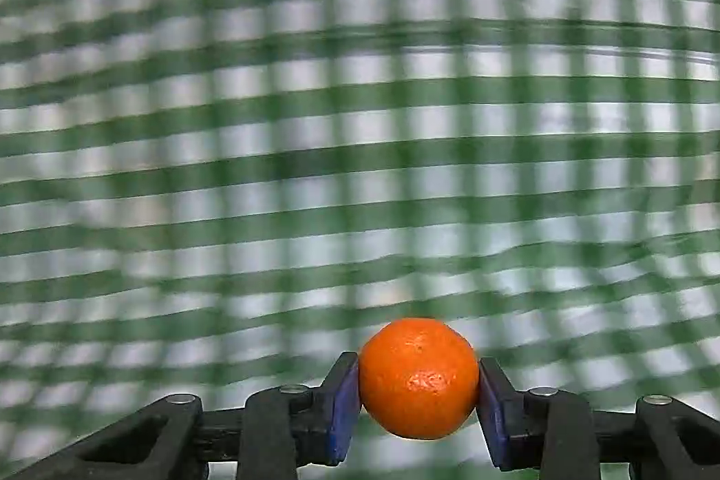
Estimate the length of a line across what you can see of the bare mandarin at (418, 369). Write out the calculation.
True span ≈ 3.3 cm
Edge pixels: (418, 318), (418, 439)
Apparent span = 439 − 318 = 121 px
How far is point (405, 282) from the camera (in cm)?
47.4
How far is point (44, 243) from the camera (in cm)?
47.1
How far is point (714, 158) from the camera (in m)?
0.50
